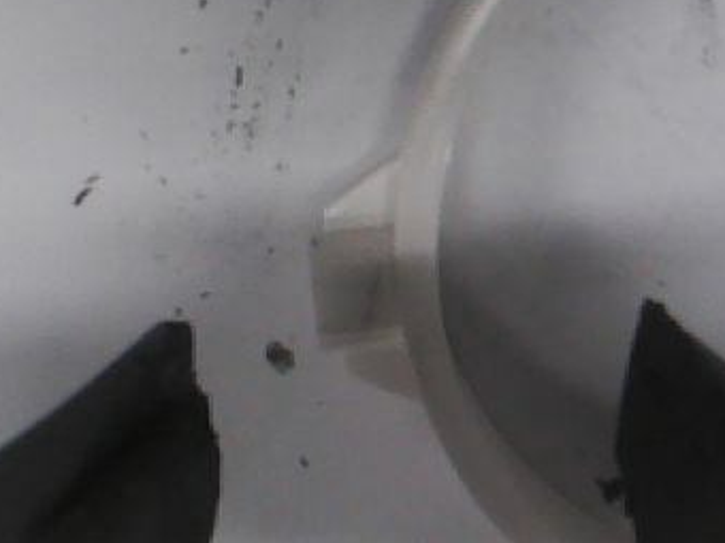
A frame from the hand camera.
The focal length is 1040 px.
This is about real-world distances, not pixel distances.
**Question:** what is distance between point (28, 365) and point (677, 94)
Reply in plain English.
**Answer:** The distance separating point (28, 365) and point (677, 94) is roughly 10.4 cm.

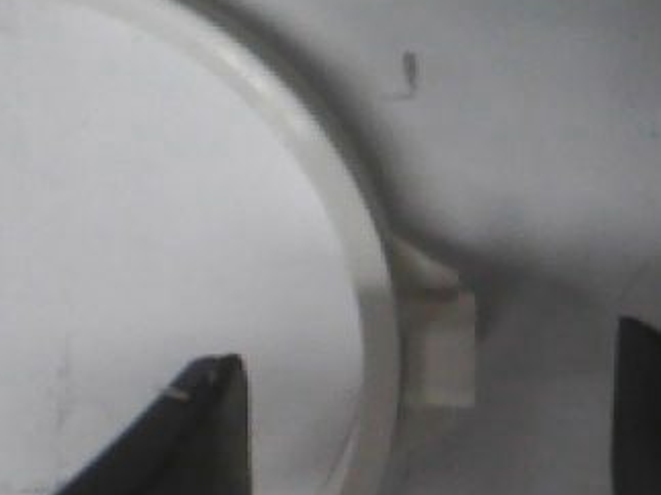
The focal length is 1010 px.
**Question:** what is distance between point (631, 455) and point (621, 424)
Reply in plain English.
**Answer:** The distance separating point (631, 455) and point (621, 424) is roughly 1.2 cm.

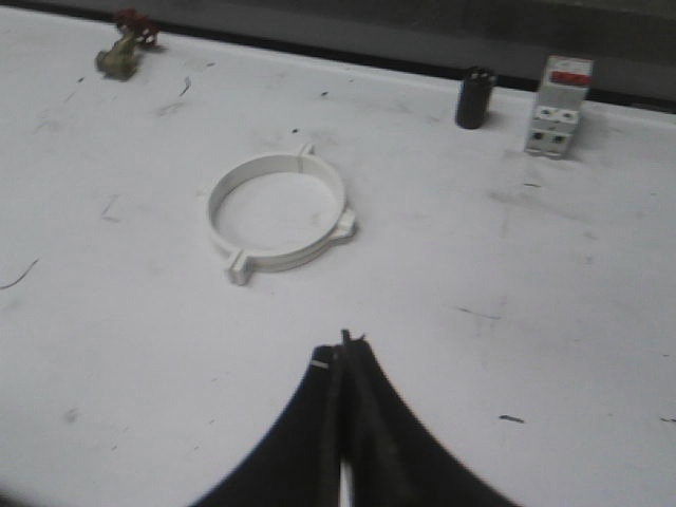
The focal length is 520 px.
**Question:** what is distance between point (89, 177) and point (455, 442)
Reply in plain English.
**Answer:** The distance separating point (89, 177) and point (455, 442) is roughly 39.8 cm.

